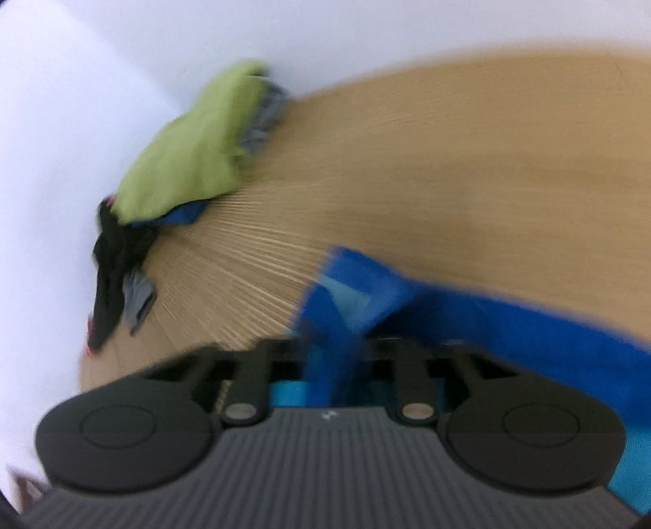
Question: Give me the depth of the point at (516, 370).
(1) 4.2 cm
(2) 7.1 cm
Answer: 2

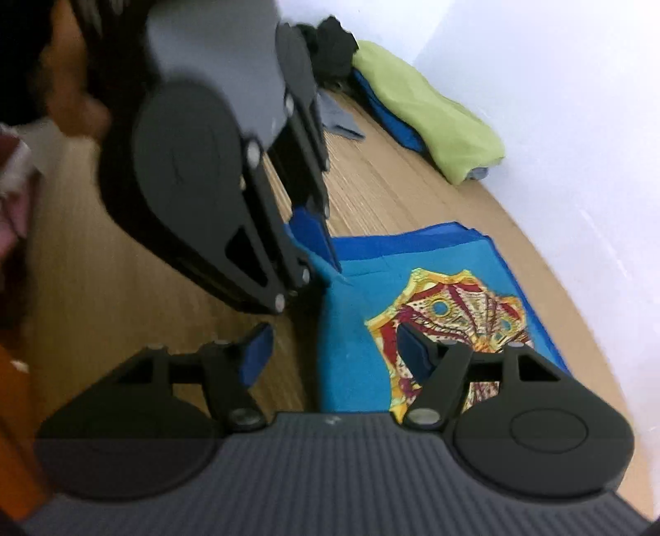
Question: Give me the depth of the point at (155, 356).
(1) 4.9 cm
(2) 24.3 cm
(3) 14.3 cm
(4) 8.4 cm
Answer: 4

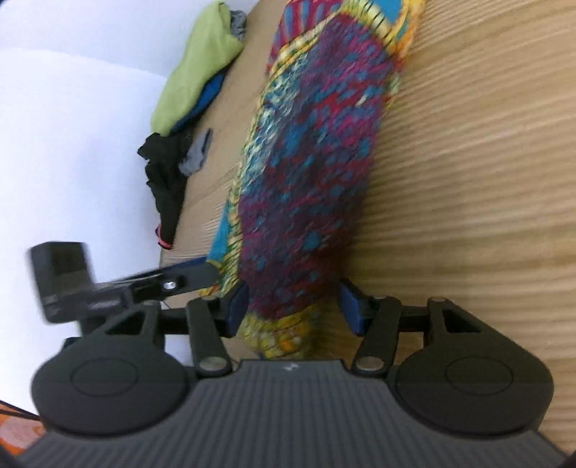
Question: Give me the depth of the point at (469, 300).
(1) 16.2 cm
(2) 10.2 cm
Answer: 2

